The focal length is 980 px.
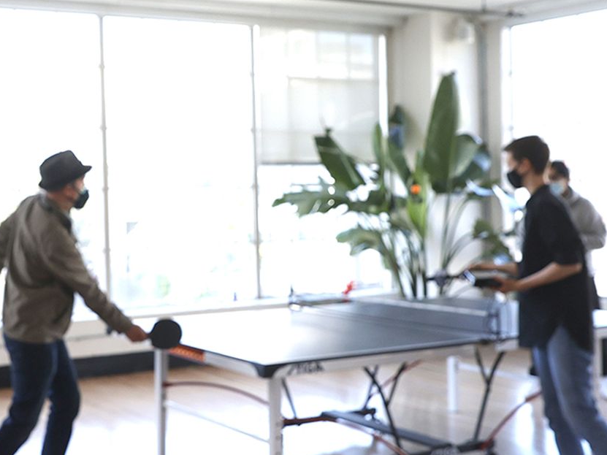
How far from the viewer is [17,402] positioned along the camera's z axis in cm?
395

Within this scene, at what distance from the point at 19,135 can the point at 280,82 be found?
8.19 ft

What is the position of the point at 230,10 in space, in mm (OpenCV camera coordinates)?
(-618, -1828, 8202)

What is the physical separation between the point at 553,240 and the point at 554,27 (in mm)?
5284

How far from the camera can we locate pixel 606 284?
868 cm

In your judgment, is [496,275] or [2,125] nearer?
[496,275]

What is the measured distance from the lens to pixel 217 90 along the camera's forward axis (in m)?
8.25

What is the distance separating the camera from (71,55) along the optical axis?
7.42 meters

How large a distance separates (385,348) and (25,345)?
1561mm

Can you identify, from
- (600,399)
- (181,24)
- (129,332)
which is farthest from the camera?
(181,24)

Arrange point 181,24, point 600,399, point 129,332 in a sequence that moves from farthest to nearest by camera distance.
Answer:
point 181,24 → point 600,399 → point 129,332

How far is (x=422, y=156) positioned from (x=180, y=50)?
2166 millimetres

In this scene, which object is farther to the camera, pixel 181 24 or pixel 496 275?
pixel 181 24

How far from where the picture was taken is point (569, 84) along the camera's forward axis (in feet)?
29.1

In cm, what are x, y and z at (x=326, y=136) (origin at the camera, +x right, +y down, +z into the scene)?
(17, -73, 794)

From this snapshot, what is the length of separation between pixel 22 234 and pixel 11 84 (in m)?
3.50

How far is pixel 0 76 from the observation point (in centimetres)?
703

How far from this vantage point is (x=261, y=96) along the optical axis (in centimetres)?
848

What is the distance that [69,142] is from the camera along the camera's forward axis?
7405mm

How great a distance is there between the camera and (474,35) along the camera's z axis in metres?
9.26

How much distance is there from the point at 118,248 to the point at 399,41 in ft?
11.4

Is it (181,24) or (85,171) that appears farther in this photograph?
(181,24)

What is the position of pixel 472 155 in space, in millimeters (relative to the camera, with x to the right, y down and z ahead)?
(1362, -591, 8331)
